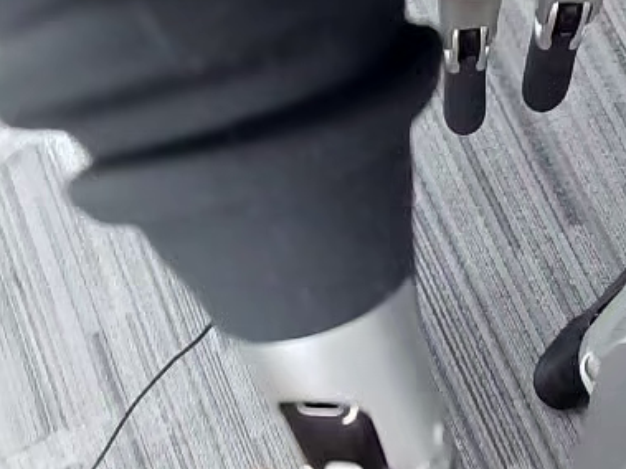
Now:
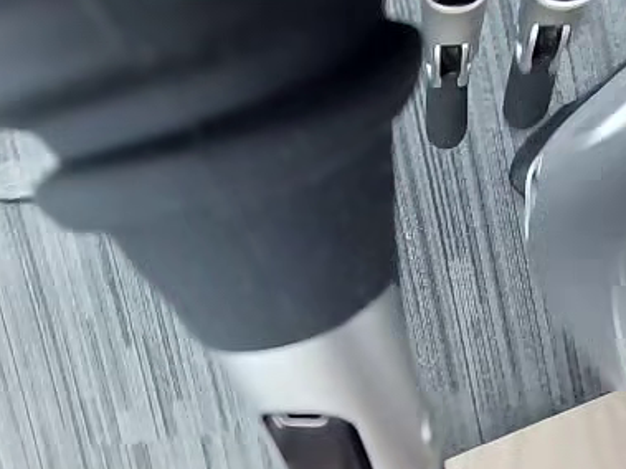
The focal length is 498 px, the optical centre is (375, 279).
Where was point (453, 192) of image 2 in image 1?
[494, 394]
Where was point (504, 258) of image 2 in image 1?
[563, 454]
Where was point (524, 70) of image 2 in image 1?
moved
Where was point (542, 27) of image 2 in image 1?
moved
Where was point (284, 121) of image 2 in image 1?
on the gripper
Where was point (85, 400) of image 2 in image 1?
out of view
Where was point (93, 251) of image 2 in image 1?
out of view
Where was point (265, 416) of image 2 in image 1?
on the gripper
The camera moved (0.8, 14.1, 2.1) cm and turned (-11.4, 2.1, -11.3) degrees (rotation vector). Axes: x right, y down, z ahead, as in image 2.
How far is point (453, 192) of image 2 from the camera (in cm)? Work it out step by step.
Match in image 1: (494, 394)
Lens distortion: small
Corrected for the turn = (494, 394) rotated by (11.4, -2.1, 11.3) degrees = (457, 311)
Shift in y = 311 − 192 = 119 px
Pixels from centre = 311 − 279 = 32 px
Depth = (focal length × move down − pixels from centre × move ahead) / shift = (498 × 14.1 − 32 × 2.1) / 119 = (7021.8 − 67.2) / 119 = 6954.6 / 119 = 58.4 cm
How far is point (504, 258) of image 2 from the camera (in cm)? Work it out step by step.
Match in image 1: (563, 454)
Lens distortion: small
Corrected for the turn = (563, 454) rotated by (11.4, -2.1, 11.3) degrees = (507, 377)
Shift in y = 377 − 258 = 119 px
Pixels from centre = 377 − 279 = 98 px
Depth = (focal length × move down − pixels from centre × move ahead) / shift = (498 × 14.1 − 98 × 2.1) / 119 = (7021.8 − 205.8) / 119 = 6816 / 119 = 57.3 cm
